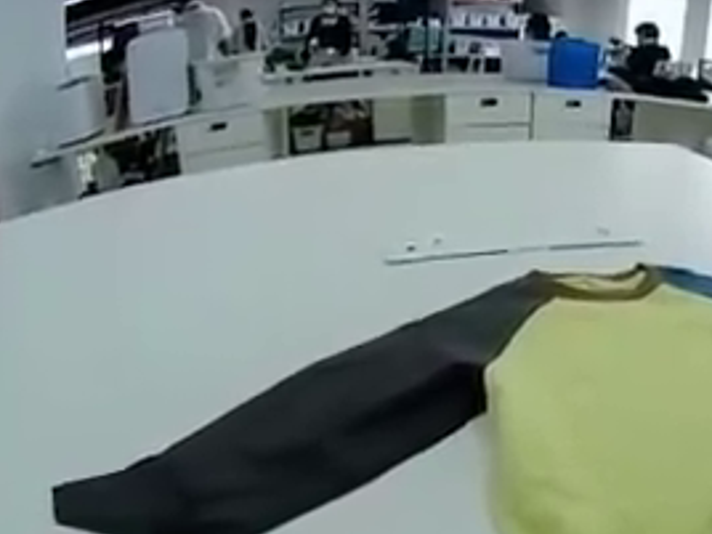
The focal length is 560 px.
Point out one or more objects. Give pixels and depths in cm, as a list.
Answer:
- thin white strip (514,253): 57.3 cm

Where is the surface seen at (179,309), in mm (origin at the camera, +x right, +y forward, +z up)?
(-177, 538, -34)

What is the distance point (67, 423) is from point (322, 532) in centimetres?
24.5

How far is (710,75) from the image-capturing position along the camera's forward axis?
395.9 centimetres

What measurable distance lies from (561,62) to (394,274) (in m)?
2.42

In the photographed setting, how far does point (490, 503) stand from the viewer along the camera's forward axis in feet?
0.88

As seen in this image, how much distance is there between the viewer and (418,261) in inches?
22.55

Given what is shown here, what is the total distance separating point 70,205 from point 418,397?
1.02 metres

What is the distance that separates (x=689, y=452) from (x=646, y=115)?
3698 mm

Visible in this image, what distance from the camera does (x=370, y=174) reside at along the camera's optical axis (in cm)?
94.1

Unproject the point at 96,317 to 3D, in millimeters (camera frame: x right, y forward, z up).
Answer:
(-282, 557, -38)

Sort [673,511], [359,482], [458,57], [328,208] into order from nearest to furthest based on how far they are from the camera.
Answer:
[673,511]
[359,482]
[328,208]
[458,57]

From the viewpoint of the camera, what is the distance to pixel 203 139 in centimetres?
229.8

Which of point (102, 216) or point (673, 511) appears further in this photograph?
point (102, 216)

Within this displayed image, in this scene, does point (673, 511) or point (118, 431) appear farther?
point (118, 431)

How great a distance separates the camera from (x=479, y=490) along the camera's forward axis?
0.915ft

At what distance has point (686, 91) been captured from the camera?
2.54 metres

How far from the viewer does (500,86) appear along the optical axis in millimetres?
2496
